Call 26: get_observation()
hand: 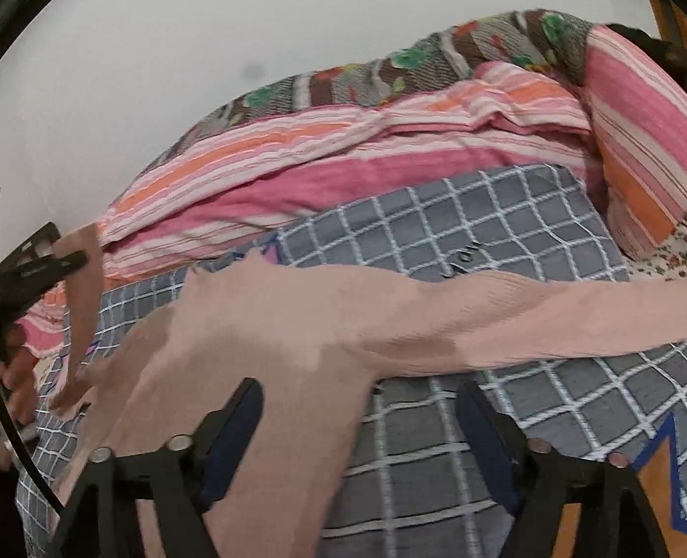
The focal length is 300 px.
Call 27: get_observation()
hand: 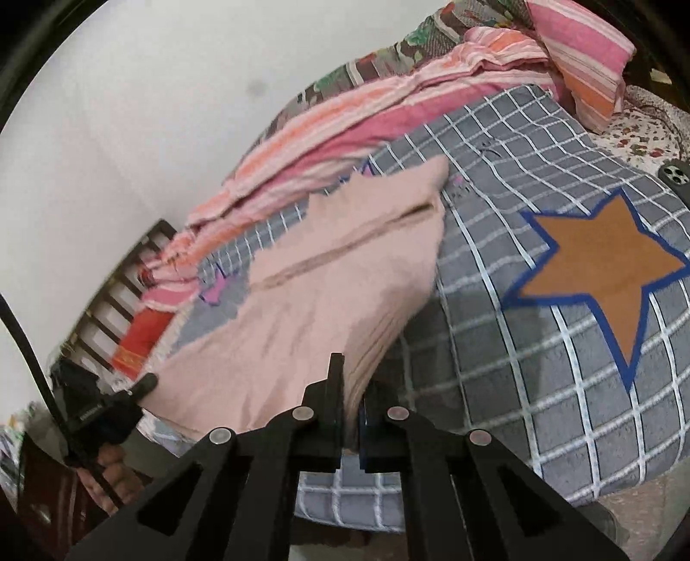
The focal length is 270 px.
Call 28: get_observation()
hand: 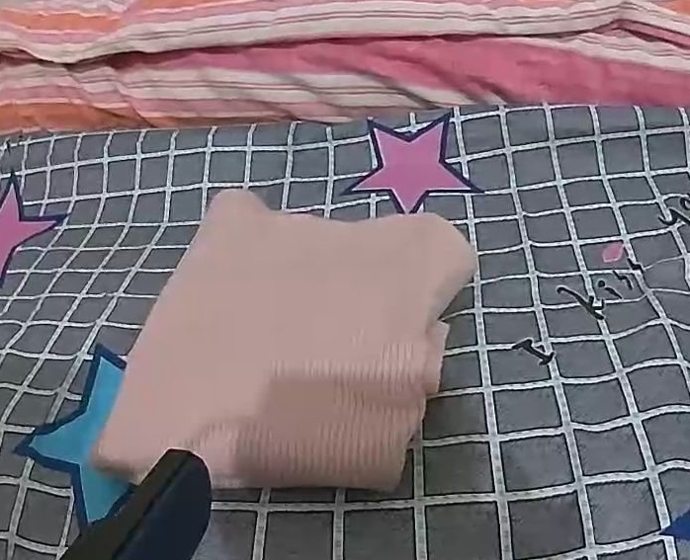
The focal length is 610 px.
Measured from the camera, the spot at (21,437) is 0.374 meters away.
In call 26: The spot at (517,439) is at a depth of 0.066 meters.
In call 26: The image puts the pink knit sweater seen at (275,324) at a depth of 0.295 meters.
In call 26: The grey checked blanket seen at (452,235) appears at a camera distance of 0.315 meters.
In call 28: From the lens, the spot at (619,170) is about 0.508 meters away.
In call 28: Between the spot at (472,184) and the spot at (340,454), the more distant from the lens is the spot at (472,184).
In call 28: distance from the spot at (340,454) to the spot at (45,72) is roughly 0.629 meters
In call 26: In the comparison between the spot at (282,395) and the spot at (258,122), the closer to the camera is the spot at (282,395).
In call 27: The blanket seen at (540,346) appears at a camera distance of 0.145 meters.
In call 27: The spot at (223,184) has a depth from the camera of 0.727 meters.
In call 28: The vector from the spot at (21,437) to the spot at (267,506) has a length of 0.194 meters.
